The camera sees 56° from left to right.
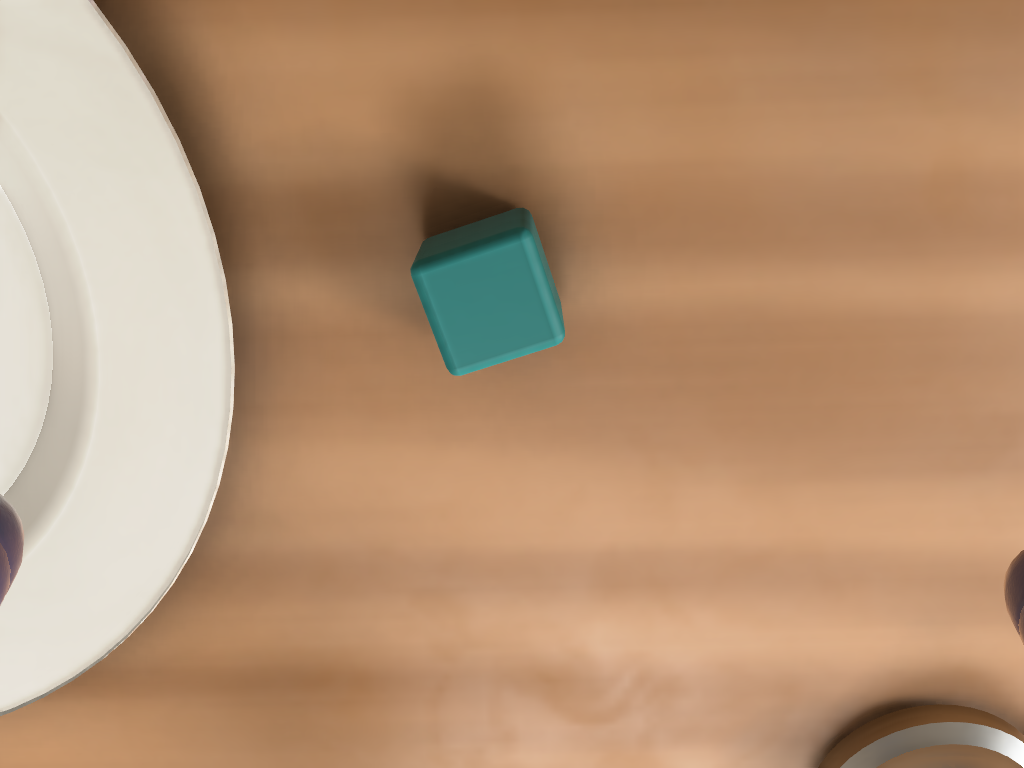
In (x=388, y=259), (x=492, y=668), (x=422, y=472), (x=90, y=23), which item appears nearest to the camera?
(x=90, y=23)

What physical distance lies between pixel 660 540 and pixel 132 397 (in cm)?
15.0

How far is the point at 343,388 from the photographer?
262mm

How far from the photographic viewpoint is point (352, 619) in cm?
28.8

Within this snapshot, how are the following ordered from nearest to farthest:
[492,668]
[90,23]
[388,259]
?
[90,23]
[388,259]
[492,668]

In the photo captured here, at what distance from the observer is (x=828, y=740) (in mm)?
302

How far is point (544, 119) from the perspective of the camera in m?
0.236

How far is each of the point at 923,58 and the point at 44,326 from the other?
0.232 meters

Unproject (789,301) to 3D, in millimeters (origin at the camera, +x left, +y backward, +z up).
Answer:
(-73, -252, 22)

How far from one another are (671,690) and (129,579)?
164 mm

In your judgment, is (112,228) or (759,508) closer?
(112,228)

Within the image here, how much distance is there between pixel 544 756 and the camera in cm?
30.5

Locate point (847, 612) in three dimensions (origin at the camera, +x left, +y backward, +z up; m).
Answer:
(-0.100, -0.285, -0.068)

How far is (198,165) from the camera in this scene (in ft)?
0.790

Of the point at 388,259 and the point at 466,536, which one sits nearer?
the point at 388,259

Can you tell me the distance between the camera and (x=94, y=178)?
226 mm

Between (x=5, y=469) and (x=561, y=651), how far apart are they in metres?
0.168

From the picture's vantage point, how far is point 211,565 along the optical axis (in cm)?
28.2

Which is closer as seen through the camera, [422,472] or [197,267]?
[197,267]

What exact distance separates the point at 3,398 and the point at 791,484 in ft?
0.717

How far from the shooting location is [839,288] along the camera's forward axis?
0.251m

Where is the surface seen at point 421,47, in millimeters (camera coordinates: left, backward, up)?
(22, -231, 81)

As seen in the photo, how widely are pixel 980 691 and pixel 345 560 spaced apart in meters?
0.199
